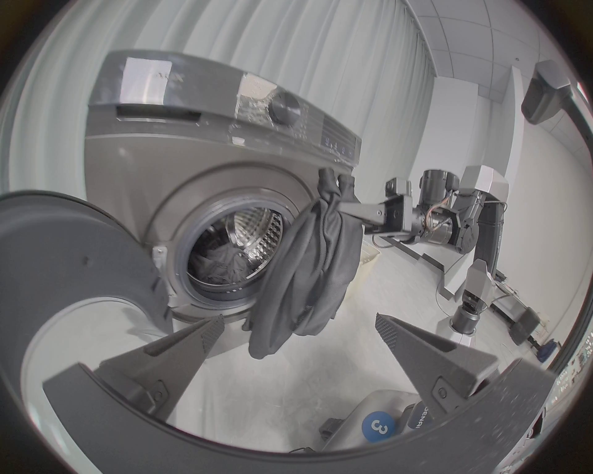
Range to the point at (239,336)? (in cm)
about 52.1 centimetres

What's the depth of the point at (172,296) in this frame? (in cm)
about 28.0 centimetres

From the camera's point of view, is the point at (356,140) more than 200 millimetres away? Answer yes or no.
yes

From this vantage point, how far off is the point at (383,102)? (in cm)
about 94.4 centimetres

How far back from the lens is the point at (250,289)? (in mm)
about 480 millimetres

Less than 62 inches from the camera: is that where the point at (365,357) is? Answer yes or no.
yes

